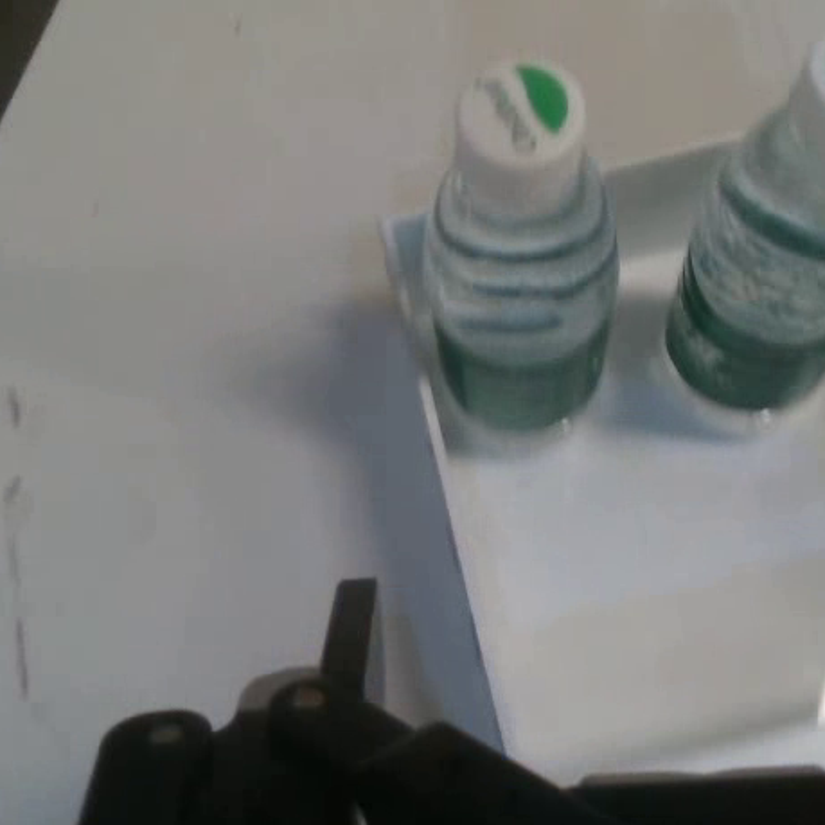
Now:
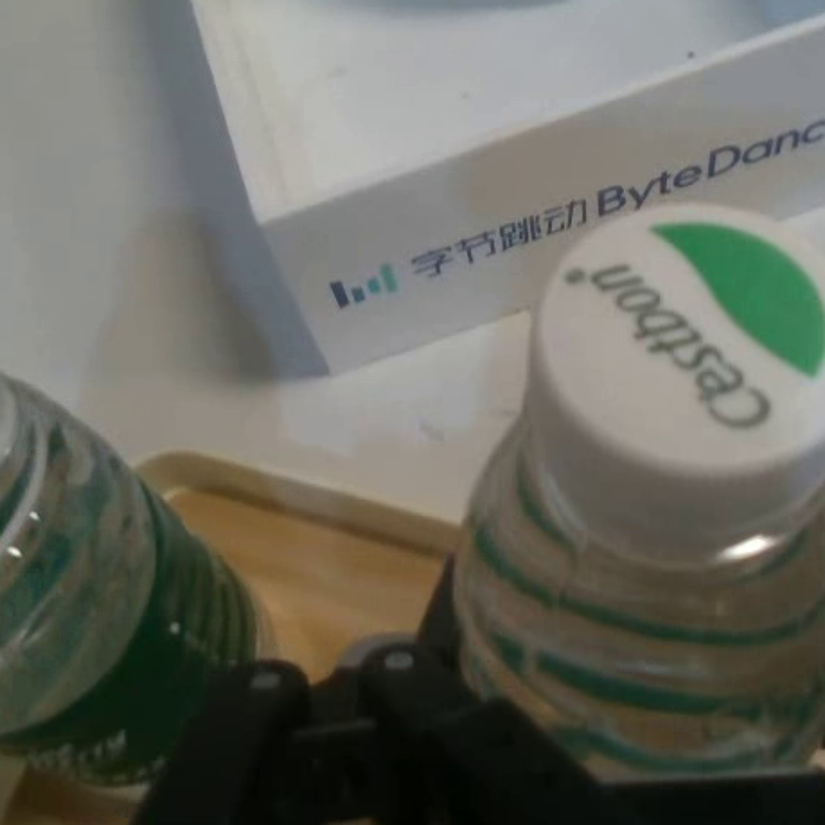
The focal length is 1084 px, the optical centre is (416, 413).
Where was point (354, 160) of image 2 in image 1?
[548, 579]
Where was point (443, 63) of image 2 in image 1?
[631, 487]
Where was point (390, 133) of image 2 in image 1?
[581, 556]
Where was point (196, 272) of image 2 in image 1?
[404, 673]
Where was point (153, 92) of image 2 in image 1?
[362, 466]
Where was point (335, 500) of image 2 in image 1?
out of view
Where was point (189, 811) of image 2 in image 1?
on the gripper
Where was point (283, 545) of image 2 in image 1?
out of view
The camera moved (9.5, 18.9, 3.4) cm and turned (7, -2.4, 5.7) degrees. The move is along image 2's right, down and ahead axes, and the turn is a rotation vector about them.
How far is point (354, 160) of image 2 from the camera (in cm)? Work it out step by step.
Match in image 1: (548, 579)
Lens distortion: small
With the camera's turn undone = (548, 579) rotated by (-7, 2.4, -5.7) degrees = (622, 702)
Shift in y = 702 − 160 = 542 px
Pixels from centre = 702 − 413 = 289 px
Depth = (focal length × move down − pixels from centre × move ahead) / shift = (1084 × 18.9 − 289 × 3.4) / 542 = (20487.6 − 982.6) / 542 = 19505 / 542 = 36.0 cm
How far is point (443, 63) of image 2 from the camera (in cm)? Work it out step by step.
Match in image 1: (631, 487)
Lens distortion: small
With the camera's turn undone = (631, 487) rotated by (-7, 2.4, -5.7) degrees = (695, 598)
Shift in y = 598 − 63 = 535 px
Pixels from centre = 598 − 413 = 185 px
Depth = (focal length × move down − pixels from centre × move ahead) / shift = (1084 × 18.9 − 185 × 3.4) / 535 = (20487.6 − 629) / 535 = 19858.6 / 535 = 37.1 cm
